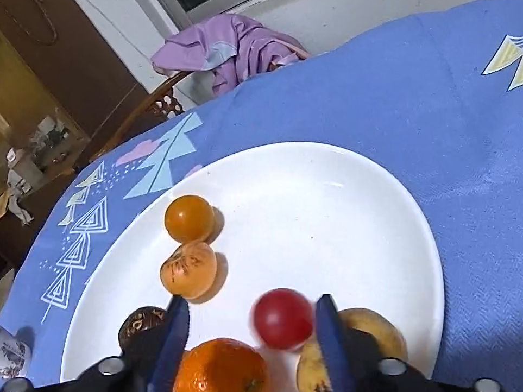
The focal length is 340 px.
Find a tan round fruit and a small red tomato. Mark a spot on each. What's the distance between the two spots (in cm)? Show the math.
Tan round fruit: at (313, 381), depth ≈ 11.1 cm
Small red tomato: at (283, 313), depth ≈ 13.9 cm
Gap in the image plane ≈ 2.1 cm
Depth gap = 13.9 - 11.1 = 2.8 cm
Total distance = √(gap in the image plane² + depth gap²) = √(2.1² + 2.8²) = 3.5 cm
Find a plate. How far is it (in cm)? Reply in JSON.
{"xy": [316, 219], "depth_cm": 21.2}
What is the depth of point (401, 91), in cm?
26.2
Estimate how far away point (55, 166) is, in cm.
109.5
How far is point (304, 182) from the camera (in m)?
0.224
